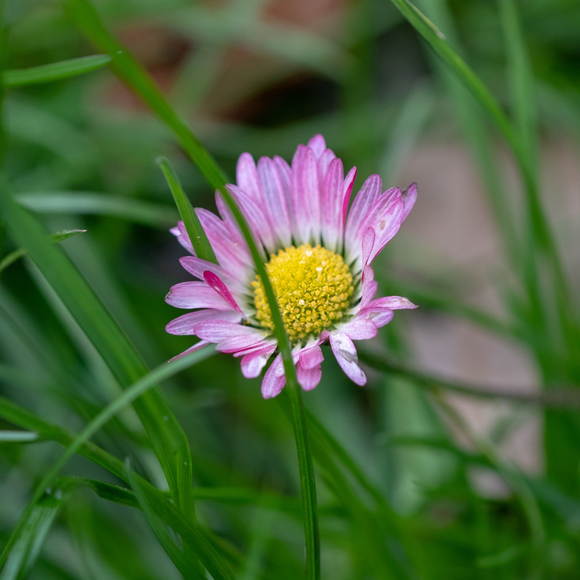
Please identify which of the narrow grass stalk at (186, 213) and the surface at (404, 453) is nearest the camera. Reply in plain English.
Between the narrow grass stalk at (186, 213) and the surface at (404, 453), the one closer to the camera is the narrow grass stalk at (186, 213).
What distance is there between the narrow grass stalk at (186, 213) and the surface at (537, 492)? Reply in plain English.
The real-world distance between the narrow grass stalk at (186, 213) and the surface at (537, 492) is approximately 5 cm.
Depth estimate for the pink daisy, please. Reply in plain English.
In this image, the depth of the pink daisy is roughly 7 cm.
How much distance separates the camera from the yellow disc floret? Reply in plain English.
The estimated depth of the yellow disc floret from the camera is 7 cm.
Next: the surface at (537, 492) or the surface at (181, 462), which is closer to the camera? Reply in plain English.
Measured from the camera, the closer of the surface at (537, 492) and the surface at (181, 462) is the surface at (181, 462).
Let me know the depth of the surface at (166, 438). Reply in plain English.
The camera's distance to the surface at (166, 438) comes out to 6 cm.
